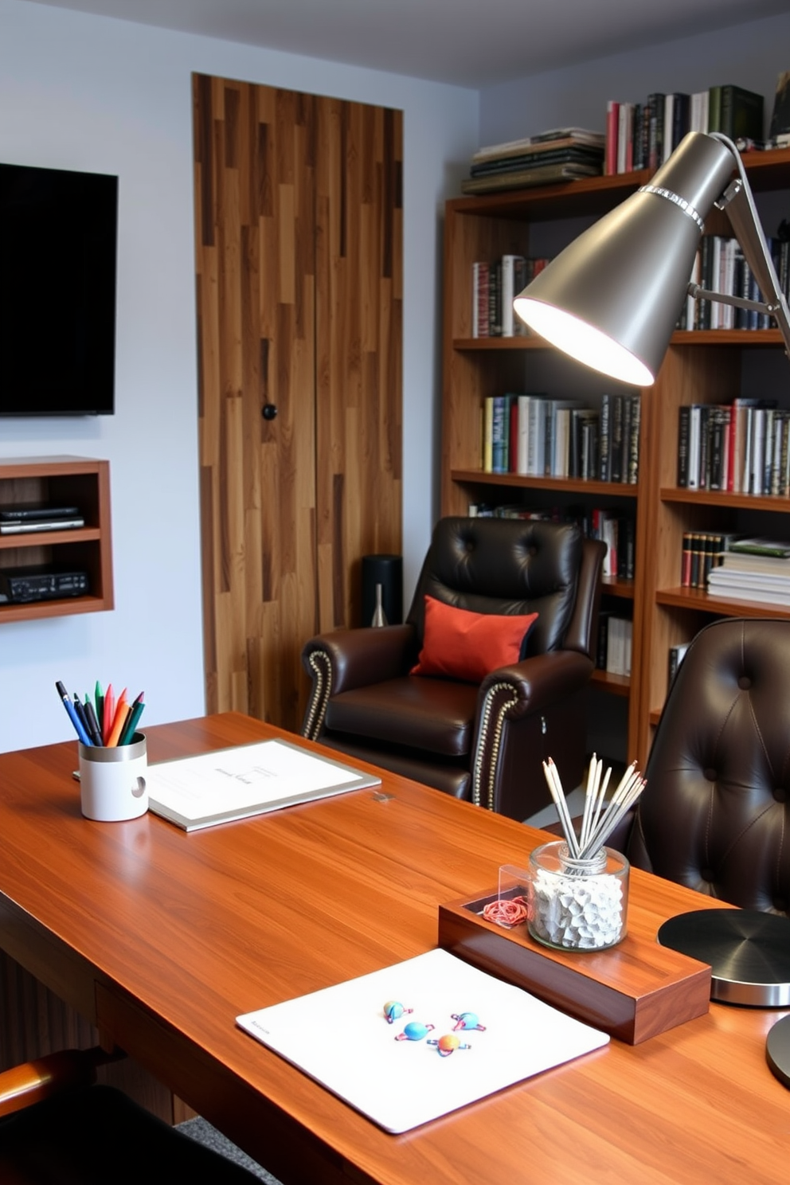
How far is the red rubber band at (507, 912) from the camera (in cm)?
146.0
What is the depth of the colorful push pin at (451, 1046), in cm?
125.9
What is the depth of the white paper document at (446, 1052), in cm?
128.1
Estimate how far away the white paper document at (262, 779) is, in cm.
211.9
